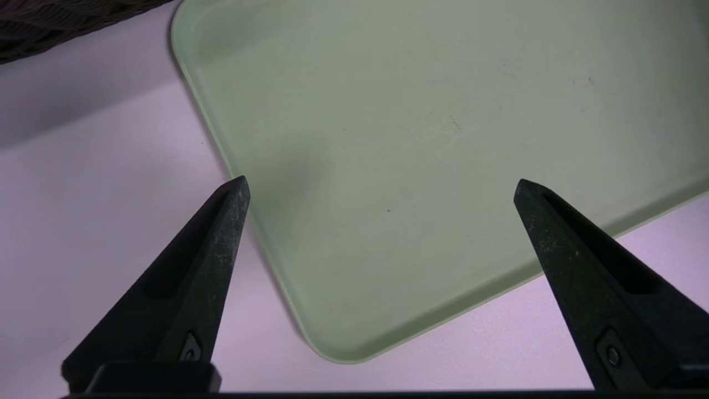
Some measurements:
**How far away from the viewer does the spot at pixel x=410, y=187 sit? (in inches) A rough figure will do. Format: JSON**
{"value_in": 10}

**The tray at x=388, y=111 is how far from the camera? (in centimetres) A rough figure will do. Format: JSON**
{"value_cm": 25}

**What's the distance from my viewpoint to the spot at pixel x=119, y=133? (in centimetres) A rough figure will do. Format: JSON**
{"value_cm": 23}

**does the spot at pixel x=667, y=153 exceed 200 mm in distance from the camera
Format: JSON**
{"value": true}

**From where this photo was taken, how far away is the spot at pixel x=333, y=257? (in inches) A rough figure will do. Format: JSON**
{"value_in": 10}

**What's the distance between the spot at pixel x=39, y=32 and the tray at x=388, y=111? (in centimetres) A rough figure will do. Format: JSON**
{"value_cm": 22}

